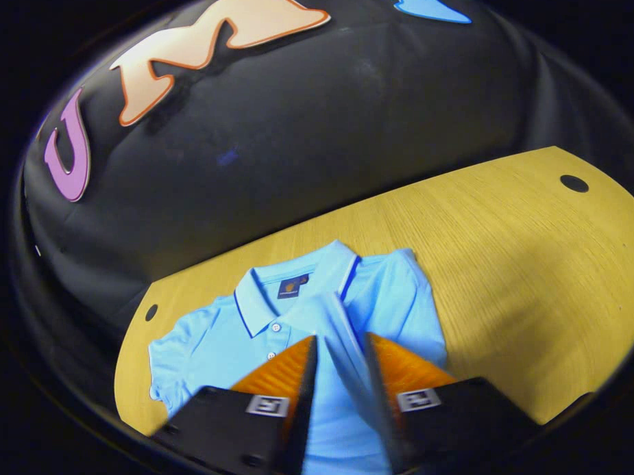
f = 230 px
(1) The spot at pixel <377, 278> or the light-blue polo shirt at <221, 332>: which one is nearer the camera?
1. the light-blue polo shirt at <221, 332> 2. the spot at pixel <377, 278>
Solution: 2
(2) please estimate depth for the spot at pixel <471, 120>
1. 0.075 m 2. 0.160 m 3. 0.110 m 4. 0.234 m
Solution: 4
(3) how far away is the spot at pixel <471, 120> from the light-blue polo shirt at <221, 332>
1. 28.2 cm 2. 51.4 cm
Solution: 2
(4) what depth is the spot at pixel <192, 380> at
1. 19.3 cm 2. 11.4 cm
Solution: 1
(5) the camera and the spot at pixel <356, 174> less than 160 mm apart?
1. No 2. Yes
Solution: 1
